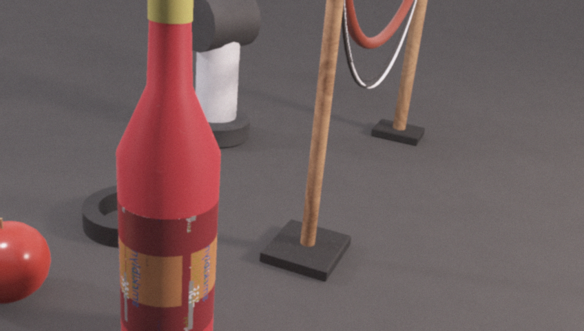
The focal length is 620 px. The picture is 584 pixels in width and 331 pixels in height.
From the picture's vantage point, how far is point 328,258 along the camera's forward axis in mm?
665

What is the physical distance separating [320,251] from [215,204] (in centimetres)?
23.5

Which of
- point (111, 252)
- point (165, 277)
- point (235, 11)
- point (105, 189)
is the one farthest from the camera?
point (235, 11)

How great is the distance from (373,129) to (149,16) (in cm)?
68.2

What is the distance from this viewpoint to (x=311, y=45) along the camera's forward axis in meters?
1.65

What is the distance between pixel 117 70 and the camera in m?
1.28

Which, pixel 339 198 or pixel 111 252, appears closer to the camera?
pixel 111 252

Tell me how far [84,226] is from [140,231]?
27.5 centimetres

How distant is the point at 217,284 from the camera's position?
631mm

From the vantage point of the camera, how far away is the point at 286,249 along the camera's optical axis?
0.67 metres

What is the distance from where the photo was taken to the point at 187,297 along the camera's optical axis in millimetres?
476

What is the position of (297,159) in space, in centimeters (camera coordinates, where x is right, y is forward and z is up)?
(0.8, 94.1, 0.9)

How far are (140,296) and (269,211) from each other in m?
0.33

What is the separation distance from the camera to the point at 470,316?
61.9 cm

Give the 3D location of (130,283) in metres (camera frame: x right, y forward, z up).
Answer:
(-0.123, 0.473, -0.090)

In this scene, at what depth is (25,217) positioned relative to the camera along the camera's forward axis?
717 millimetres

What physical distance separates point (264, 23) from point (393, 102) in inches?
28.65

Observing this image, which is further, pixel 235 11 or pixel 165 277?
pixel 235 11

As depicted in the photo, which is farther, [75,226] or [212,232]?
[75,226]

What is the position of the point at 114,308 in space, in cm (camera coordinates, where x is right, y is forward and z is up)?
(-16.6, 58.2, -13.4)

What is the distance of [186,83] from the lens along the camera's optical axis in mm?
431

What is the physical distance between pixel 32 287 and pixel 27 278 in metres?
0.01

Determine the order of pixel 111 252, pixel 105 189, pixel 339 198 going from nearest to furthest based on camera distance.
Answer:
pixel 111 252 → pixel 105 189 → pixel 339 198
